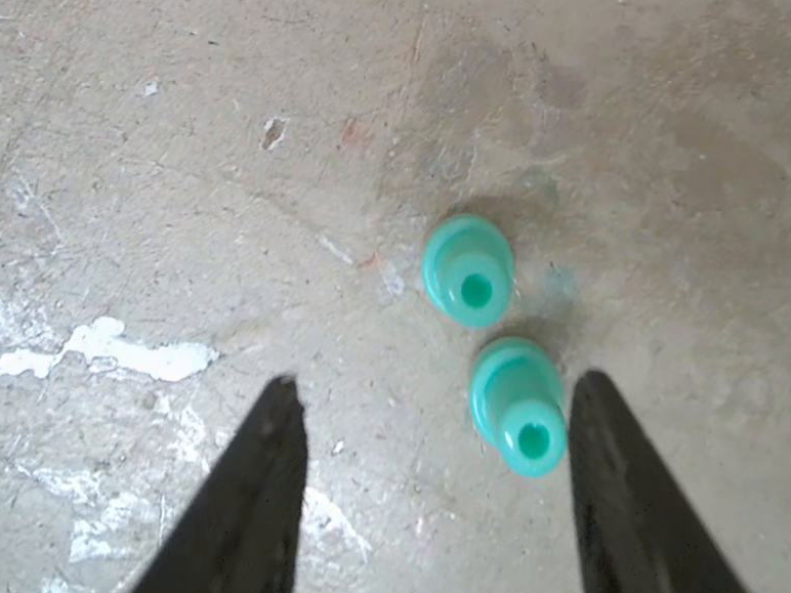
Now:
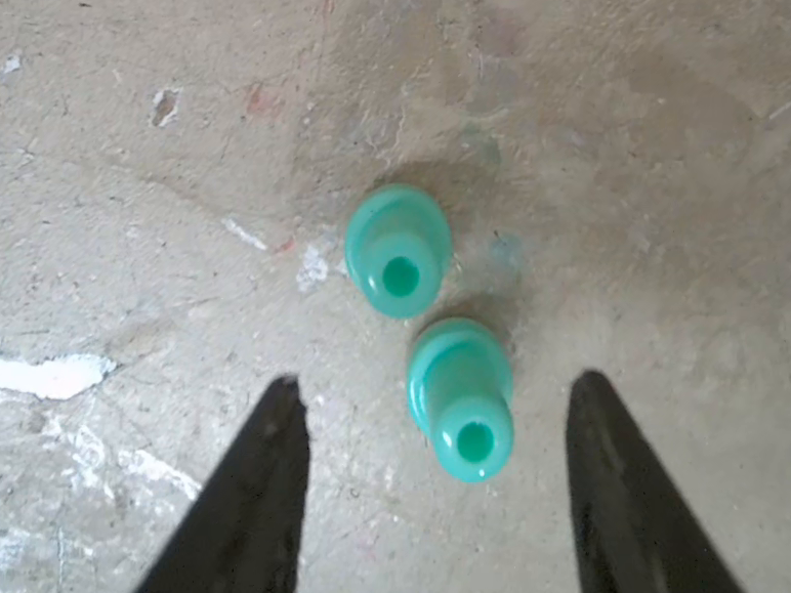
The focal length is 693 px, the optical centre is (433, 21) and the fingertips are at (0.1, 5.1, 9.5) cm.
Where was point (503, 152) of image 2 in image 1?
[561, 192]
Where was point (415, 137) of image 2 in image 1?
[484, 174]
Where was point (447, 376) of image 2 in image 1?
[506, 389]
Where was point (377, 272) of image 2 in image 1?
[456, 286]
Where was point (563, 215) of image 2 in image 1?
[611, 253]
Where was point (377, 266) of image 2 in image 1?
[456, 280]
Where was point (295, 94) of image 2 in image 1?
[383, 130]
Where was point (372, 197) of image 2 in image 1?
[446, 223]
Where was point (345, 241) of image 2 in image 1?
[421, 260]
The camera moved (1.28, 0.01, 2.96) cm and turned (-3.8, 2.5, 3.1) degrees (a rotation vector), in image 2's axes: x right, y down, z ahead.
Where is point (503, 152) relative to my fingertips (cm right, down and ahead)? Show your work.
Match in image 1: (561, 192)
Lens distortion: small
Corrected for the turn = (561, 192) rotated by (3.8, -2.5, -3.1) degrees = (536, 137)
Parallax in x = 536 - 503 = 33 px
Pixels from centre = 536 - 433 = 103 px
Depth = (focal length × move right - pixels from centre × move ahead) / parallax = (693 × 1.28 - 103 × 2.96) / 33 = (887.04 - 304.88) / 33 = 582.16 / 33 = 17.6 cm
Right of the camera ≈ 1.8 cm
Down from the camera ≈ 3.1 cm
Offset = (right, down, depth) - fingertips = (1.8, 3.1, 17.6) - (0.1, 5.1, 9.5) = (1.7, -2.0, 8.1) cm
Between the fingers? no
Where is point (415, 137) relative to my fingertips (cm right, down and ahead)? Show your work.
Match in image 1: (484, 174)
Lens distortion: small
Corrected for the turn = (484, 174) rotated by (3.8, -2.5, -3.1) degrees = (460, 124)
Parallax in x = 460 - 415 = 45 px
Pixels from centre = 460 - 433 = 27 px
Depth = (focal length × move right - pixels from centre × move ahead) / parallax = (693 × 1.28 - 27 × 2.96) / 45 = (887.04 - 79.92) / 45 = 807.12 / 45 = 17.9 cm
Right of the camera ≈ -0.5 cm
Down from the camera ≈ 2.8 cm
Offset = (right, down, depth) - fingertips = (-0.5, 2.8, 17.9) - (0.1, 5.1, 9.5) = (-0.6, -2.3, 8.4) cm
Between the fingers? no
